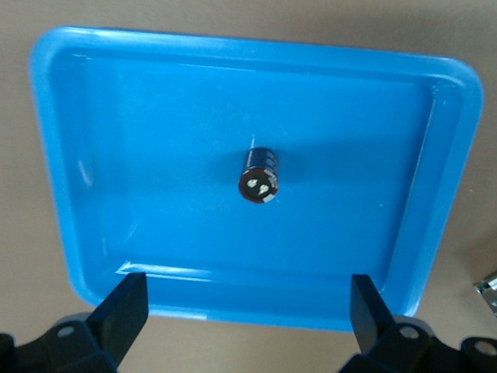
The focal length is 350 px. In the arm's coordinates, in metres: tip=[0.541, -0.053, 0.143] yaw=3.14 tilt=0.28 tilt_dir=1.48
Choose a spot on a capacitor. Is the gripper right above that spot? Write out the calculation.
Capacitor: at (259, 178)
Spot straight below the gripper: (259, 195)
Error right in the image ≈ 0.000 m
Error up in the image ≈ 0.014 m
Image right, in the arm's axes = (cos(yaw), sin(yaw)) = (cos(3.14), sin(3.14)) = (-1.000, 0.002)
Image up, in the arm's axes = (-sin(yaw), cos(yaw)) = (-0.002, -1.000)
Move = error right · image right + error up · image up = 0.000 · (-1.000, 0.002) + 0.014 · (-0.002, -1.000) = (0.000, -0.014) m
Goal = tip + move = (0.541, -0.053) + (0.000, -0.014) = (0.541, -0.067) m
Distance to move = √(0.000² + (-0.014)²) = 0.014 m
Lined up (within 0.02 m)? 0.014 < 0.02, so yes
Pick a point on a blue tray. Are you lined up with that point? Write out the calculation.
Blue tray: at (152, 118)
Spot straight below the gripper: (259, 195)
Error right in the image ≈ -0.091 m
Error up in the image ≈ 0.050 m
Image right, in the arm's axes = (cos(yaw), sin(yaw)) = (cos(3.14), sin(3.14)) = (-1.000, 0.002)
Image up, in the arm's axes = (-sin(yaw), cos(yaw)) = (-0.002, -1.000)
Move = error right · image right + error up · image up = -0.091 · (-1.000, 0.002) + 0.050 · (-0.002, -1.000) = (0.091, -0.050) m
Goal = tip + move = (0.541, -0.053) + (0.091, -0.050) = (0.632, -0.103) m
Distance to move = √(0.091² + (-0.050)²) = 0.104 m
Lined up (within 0.02 m)? 0.104 ≥ 0.02, so no
